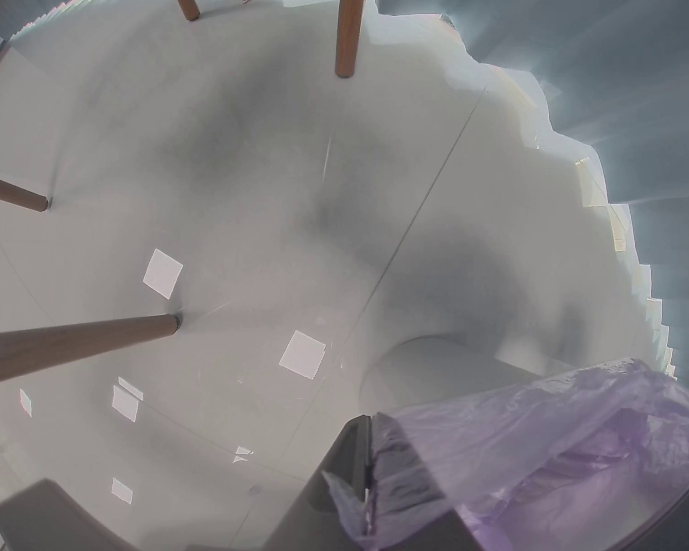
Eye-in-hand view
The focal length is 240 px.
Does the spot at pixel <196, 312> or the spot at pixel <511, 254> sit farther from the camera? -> The spot at pixel <511, 254>.
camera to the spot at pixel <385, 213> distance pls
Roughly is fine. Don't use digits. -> Twelve inches.
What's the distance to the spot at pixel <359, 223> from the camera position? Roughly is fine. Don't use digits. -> Twelve inches.
